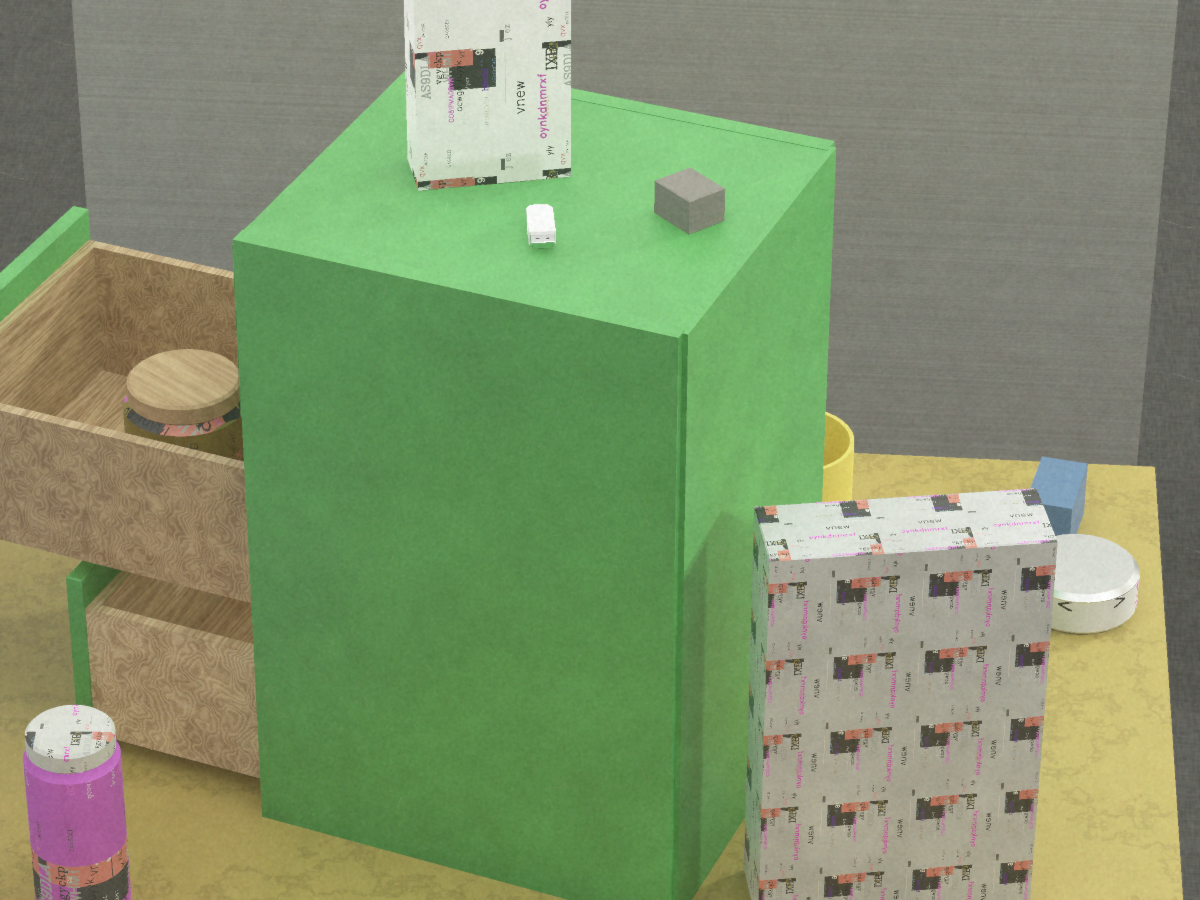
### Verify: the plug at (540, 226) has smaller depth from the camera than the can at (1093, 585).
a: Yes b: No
a: Yes

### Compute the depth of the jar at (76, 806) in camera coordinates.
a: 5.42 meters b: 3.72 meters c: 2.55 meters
c: 2.55 meters

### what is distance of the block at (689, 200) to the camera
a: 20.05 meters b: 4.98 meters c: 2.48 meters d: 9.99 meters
c: 2.48 meters

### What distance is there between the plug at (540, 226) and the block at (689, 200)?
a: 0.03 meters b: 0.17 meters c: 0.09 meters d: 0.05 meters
c: 0.09 meters

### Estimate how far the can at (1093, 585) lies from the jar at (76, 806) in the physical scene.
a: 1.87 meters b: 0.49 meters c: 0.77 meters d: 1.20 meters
c: 0.77 meters

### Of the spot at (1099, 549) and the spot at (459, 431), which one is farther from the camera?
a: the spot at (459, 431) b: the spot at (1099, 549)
b: the spot at (1099, 549)

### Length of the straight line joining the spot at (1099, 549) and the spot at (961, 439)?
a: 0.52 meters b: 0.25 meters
a: 0.52 meters

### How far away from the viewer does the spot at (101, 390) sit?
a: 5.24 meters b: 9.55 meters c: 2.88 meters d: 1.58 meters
c: 2.88 meters

